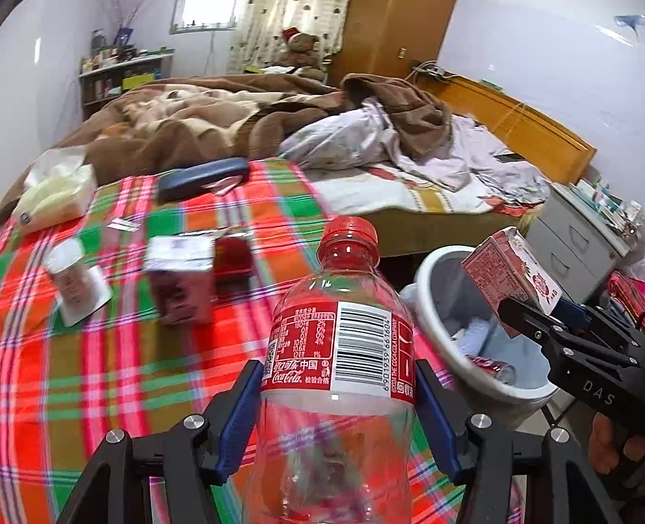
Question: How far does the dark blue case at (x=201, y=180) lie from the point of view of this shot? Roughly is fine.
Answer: 367 millimetres

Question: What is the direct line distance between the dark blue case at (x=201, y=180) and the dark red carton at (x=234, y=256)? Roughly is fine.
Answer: 190 millimetres

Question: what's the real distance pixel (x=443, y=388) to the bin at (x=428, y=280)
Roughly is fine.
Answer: 237 millimetres

